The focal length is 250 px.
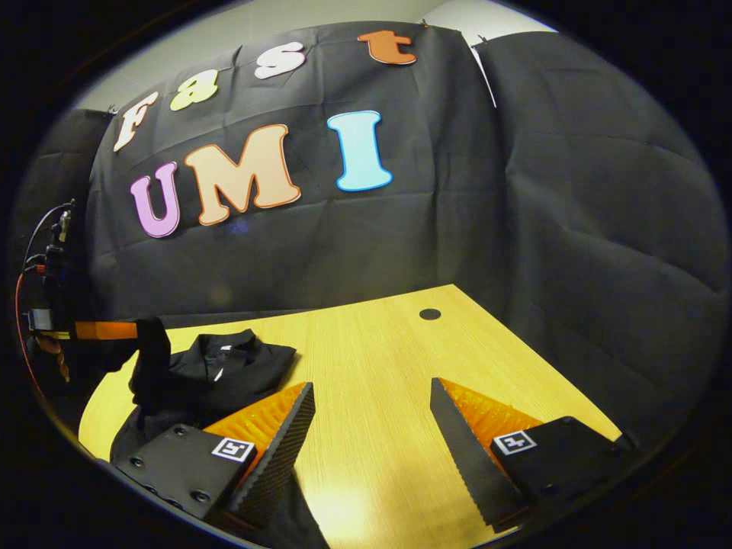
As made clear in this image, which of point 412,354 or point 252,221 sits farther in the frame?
point 252,221

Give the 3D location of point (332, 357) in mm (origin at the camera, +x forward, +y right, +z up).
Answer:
(471, -66, -186)

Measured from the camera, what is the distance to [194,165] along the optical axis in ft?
2.05

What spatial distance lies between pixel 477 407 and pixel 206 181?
0.91m

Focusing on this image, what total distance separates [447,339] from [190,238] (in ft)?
2.90

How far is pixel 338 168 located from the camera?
690mm

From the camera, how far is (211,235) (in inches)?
28.91

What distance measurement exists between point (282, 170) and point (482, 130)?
65.6 centimetres

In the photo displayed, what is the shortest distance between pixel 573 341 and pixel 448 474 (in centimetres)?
69.1

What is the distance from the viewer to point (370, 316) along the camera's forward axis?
62.7 cm

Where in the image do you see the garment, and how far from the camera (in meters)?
(226, 370), 0.434 meters

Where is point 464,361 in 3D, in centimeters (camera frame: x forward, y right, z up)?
(40.0, 17.9, -17.3)

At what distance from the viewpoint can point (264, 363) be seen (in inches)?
17.59

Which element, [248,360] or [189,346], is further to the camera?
[189,346]

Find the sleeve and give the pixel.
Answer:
(151, 367)

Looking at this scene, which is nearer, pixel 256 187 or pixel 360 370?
pixel 360 370

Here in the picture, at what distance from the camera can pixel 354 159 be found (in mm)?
678

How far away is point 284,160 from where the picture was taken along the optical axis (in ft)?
2.19

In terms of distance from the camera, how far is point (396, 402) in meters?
0.33
